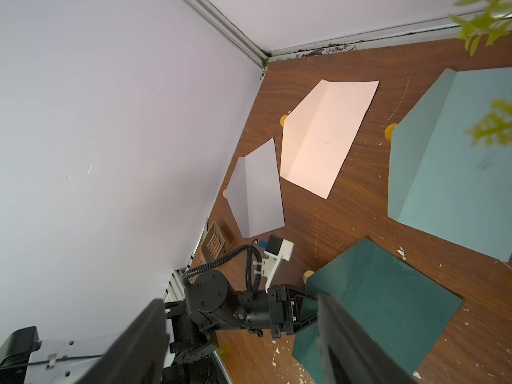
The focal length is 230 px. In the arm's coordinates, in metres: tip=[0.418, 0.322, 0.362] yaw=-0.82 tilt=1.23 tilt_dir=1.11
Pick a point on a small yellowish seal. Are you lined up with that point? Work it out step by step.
Small yellowish seal: pixel (307, 275)
Going straight down, the gripper lands at: (420, 340)
Error right in the picture ≈ -0.140 m
Error up in the picture ≈ 0.099 m
Picture right, in the arm's axes = (cos(yaw), sin(yaw)) = (cos(-0.82), sin(-0.82)) = (0.682, -0.731)
Picture up, in the arm's axes = (-sin(yaw), cos(yaw)) = (0.731, 0.682)
Move = error right × picture right + error up × picture up = -0.140 × (0.682, -0.731) + 0.099 × (0.731, 0.682) = (-0.023, 0.170) m
Target = tip + move = (0.418, 0.322) + (-0.023, 0.170) = (0.395, 0.492) m
Length of the move = √((-0.023)² + 0.170²) = 0.172 m
Lined up (within 0.02 m)? 0.172 ≥ 0.02, so no
